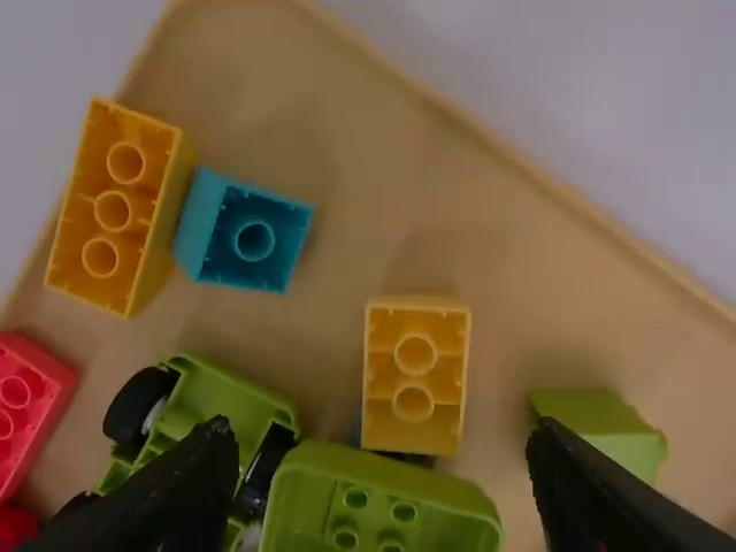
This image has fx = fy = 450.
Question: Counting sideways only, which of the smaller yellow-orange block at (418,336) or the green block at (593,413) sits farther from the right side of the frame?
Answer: the smaller yellow-orange block

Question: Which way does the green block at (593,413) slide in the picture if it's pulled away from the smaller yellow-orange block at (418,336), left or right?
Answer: right

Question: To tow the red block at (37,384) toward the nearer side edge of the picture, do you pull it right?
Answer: no

